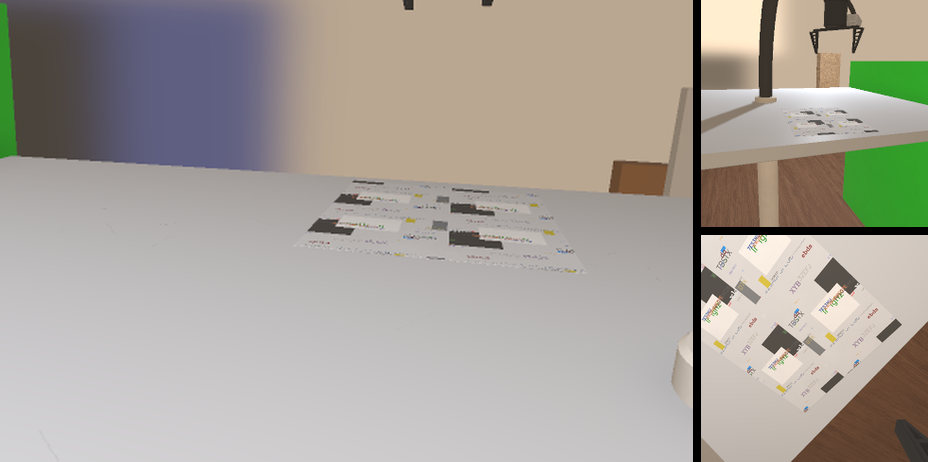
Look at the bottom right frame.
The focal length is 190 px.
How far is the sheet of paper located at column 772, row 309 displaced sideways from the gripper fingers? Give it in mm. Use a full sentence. The TCP must translate sideways to align with the sheet of paper located at column 772, row 309, by 44 millimeters to the left.
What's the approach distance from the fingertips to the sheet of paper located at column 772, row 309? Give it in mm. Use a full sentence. Looking down the gripper's axis, the fingertips are behind the sheet of paper located at column 772, row 309 by 186 millimeters.
